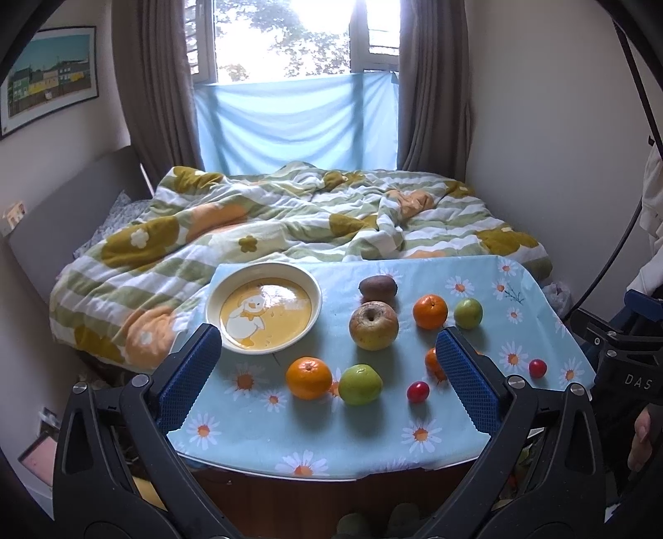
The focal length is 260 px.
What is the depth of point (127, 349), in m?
0.569
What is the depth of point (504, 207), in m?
1.097
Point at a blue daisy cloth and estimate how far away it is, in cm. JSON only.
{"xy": [245, 421], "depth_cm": 27.3}
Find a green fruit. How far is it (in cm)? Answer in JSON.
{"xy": [360, 384], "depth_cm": 27.5}
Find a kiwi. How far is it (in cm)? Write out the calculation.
Pixel: (378, 287)
Endpoints: (359, 288), (397, 288)
Size in pixels = 397 - 359 = 38 px
Actual size: about 6.6 cm
Depth = focal length * actual size / size in pixels = 260 * 6.6 / 38 = 45.2 cm
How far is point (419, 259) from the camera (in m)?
0.528
